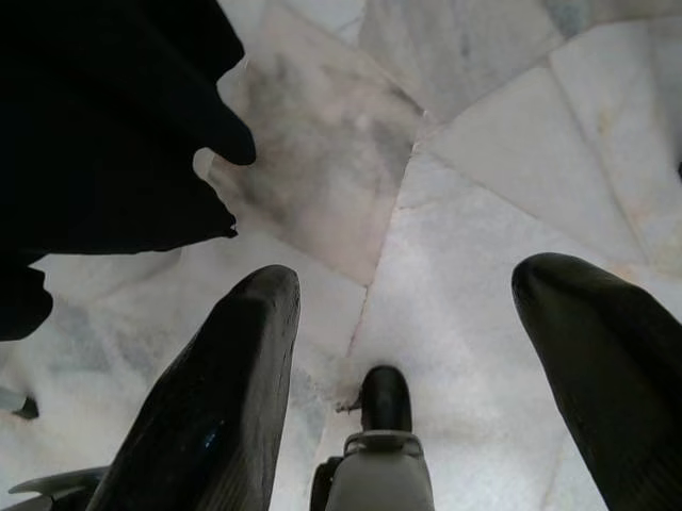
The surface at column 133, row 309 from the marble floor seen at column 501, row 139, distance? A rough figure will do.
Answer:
roughly 63 centimeters
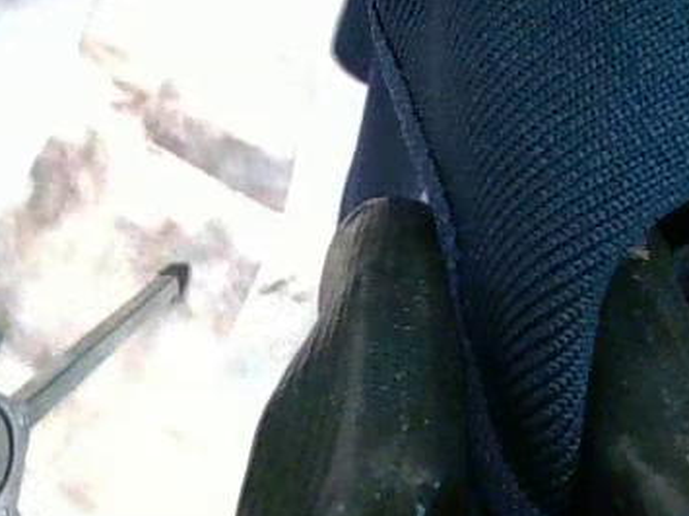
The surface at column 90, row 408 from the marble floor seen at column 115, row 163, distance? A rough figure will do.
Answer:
roughly 27 centimeters
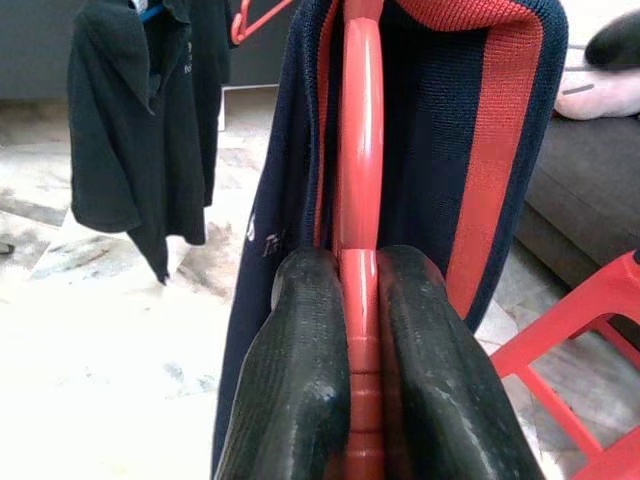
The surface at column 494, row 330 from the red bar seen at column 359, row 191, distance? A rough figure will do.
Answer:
roughly 111 centimeters
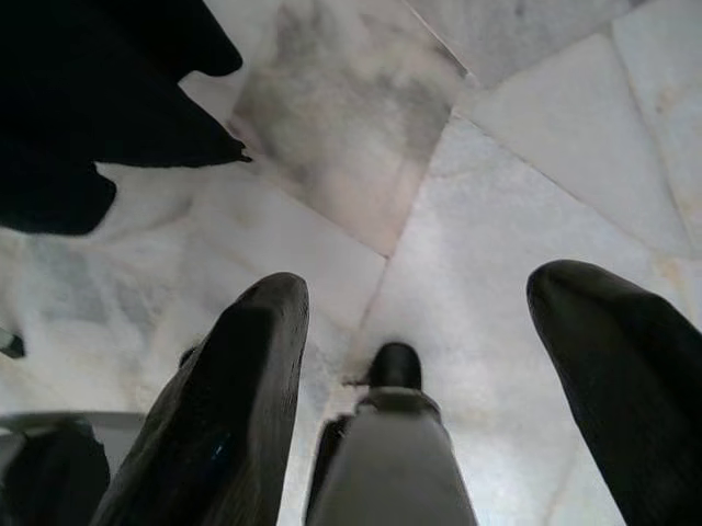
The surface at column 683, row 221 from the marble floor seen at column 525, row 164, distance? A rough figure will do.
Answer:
roughly 22 centimeters
